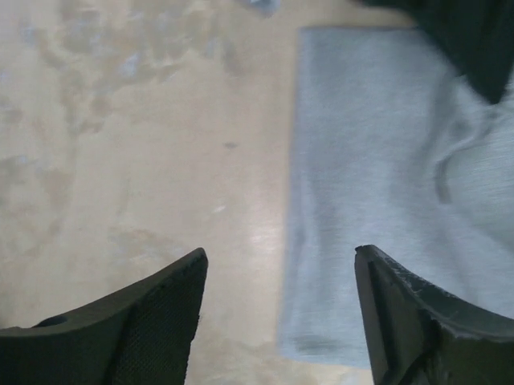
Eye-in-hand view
Q: How much lateral travel brings the tool tip in line with the cloth at pixel (393, 177)? Give it in mm. No need to be exact. Digits only. Count right as positive.
A: +73
Q: How far forward, along the gripper's axis, is the cloth at pixel (393, 177) from the tips of the jaws? Give it in mm. No need to be exact. Digits only.
A: 98
